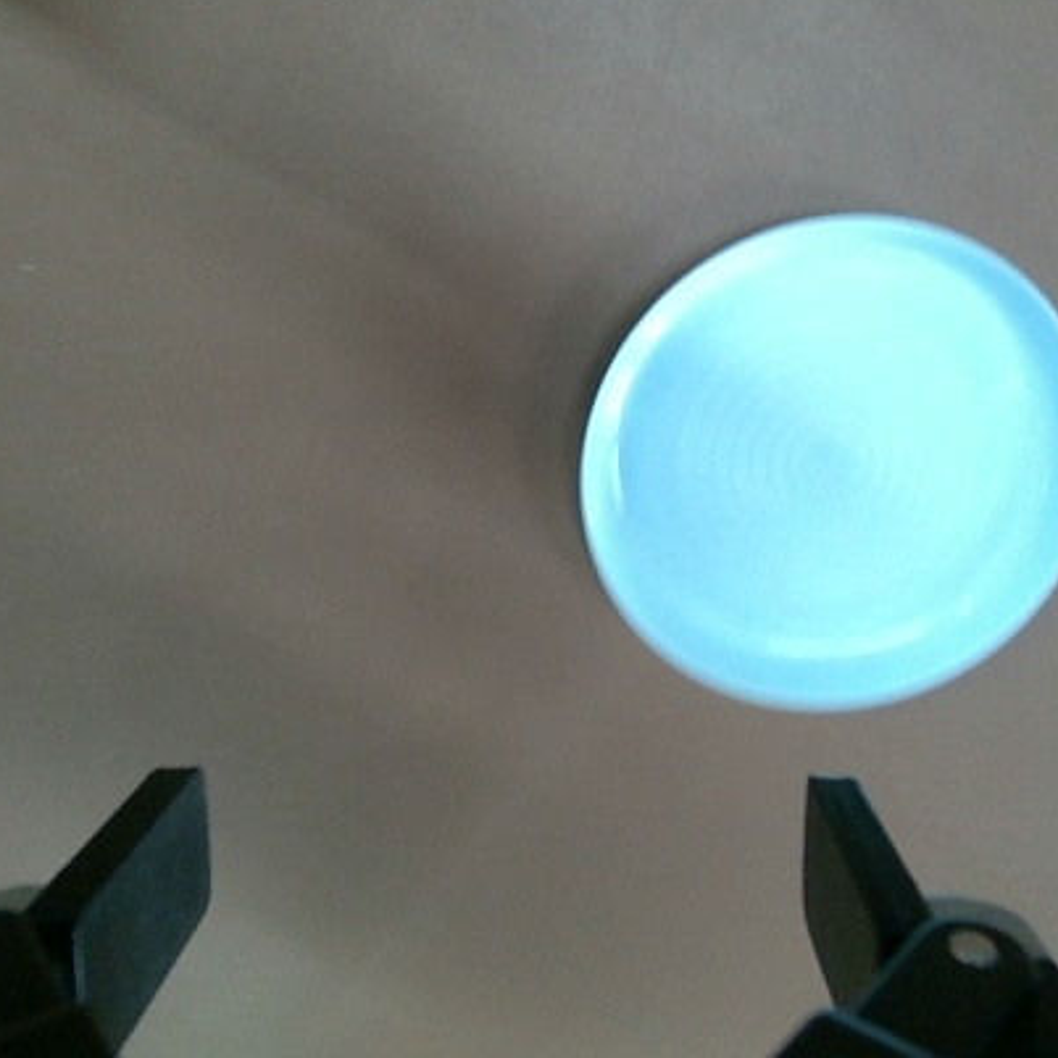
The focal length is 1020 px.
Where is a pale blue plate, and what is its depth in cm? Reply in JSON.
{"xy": [843, 438], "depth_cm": 37.5}
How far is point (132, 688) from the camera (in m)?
0.411
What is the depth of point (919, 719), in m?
0.412
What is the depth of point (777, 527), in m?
0.385
